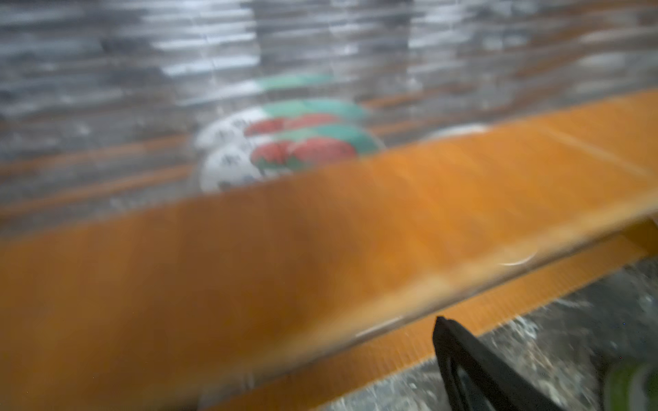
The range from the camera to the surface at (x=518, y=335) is 0.174 metres.
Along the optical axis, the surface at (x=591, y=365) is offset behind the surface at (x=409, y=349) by 0.026 metres.
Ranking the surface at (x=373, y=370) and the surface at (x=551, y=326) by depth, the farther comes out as the surface at (x=551, y=326).
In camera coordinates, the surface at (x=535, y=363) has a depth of 0.167 metres.
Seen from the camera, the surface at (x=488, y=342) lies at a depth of 0.170 metres.
